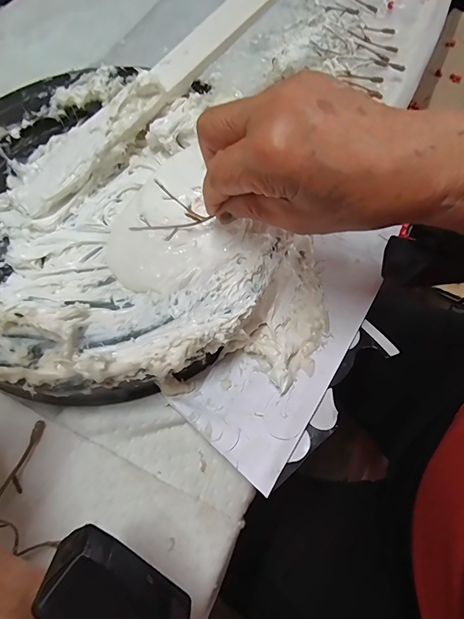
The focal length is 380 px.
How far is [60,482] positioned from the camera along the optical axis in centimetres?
23.8

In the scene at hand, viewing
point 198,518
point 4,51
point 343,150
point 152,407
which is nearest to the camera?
point 343,150

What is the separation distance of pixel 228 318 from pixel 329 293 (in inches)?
3.59

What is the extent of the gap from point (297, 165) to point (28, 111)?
0.262 m

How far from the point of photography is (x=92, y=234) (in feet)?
0.914

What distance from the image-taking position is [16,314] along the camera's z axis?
0.790 feet

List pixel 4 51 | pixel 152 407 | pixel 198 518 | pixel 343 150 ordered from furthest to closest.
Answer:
1. pixel 4 51
2. pixel 152 407
3. pixel 198 518
4. pixel 343 150

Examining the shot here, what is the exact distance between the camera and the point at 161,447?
0.248 metres

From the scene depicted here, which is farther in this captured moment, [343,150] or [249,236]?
[249,236]

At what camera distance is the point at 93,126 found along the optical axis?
11.24 inches

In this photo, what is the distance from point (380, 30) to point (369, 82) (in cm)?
8.5

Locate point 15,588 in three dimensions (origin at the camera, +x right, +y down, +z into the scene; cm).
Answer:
(-9.6, 12.4, 16.8)

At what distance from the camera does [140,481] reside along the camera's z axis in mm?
237

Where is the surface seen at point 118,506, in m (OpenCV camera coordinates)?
(-0.070, 0.120, 0.231)

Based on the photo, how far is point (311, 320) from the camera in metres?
0.272

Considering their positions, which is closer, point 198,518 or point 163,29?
point 198,518

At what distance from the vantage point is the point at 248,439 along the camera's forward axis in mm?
235

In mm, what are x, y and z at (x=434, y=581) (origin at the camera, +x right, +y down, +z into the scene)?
(131, 177, 246)

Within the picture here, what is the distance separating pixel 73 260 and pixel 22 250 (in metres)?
0.036

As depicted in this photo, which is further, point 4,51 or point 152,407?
point 4,51

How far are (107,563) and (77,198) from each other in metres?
0.242

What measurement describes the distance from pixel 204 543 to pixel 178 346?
11.9cm

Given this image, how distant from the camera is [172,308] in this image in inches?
9.41
